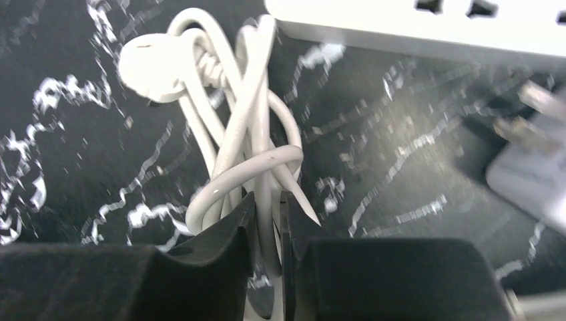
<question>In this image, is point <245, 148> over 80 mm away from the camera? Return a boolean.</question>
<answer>True</answer>
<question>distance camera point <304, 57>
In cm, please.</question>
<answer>Roughly 15.7 cm.</answer>
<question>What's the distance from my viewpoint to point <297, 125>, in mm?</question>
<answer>Estimated at 163 mm.</answer>
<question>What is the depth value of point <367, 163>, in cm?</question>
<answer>About 15.8 cm.</answer>
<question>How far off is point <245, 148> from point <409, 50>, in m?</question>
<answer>Somewhere around 0.094 m.</answer>
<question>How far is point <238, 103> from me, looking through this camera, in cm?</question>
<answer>Around 12.8 cm.</answer>
